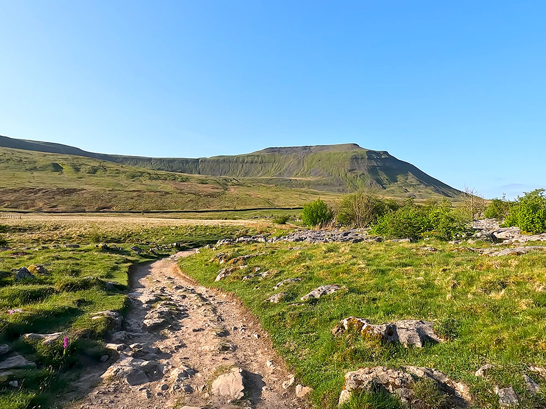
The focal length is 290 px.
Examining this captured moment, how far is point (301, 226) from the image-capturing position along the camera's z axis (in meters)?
78.7

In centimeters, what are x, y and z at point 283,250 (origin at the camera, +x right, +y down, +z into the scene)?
(96, 433, 2803)

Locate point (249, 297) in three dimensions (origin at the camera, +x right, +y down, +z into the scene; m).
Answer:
(-1.36, 5.34, 16.92)

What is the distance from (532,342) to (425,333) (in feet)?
8.72

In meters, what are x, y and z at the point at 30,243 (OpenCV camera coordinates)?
(-37.60, 6.06, 45.78)

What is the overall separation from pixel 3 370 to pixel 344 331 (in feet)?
34.1

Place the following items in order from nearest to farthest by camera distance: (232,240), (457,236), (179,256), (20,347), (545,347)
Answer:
(545,347) → (20,347) → (457,236) → (179,256) → (232,240)

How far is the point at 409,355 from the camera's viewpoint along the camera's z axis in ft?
28.7

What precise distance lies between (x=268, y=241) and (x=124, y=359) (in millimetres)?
35460

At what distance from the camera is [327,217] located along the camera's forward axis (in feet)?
233

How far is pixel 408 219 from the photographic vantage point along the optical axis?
1561 inches

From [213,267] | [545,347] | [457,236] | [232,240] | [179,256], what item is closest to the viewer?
[545,347]

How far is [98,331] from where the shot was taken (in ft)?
38.5

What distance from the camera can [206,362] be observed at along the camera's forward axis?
10.3m

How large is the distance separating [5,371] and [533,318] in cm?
1534

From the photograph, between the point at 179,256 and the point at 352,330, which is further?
the point at 179,256

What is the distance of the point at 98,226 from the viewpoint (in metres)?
73.2

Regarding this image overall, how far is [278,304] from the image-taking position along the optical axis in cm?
1466

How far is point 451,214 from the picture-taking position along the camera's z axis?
36.5 m

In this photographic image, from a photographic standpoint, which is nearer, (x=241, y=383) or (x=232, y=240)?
(x=241, y=383)

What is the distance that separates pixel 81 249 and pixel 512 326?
141 feet

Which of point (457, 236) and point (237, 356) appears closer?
point (237, 356)

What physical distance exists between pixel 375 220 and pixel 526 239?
39.2 metres
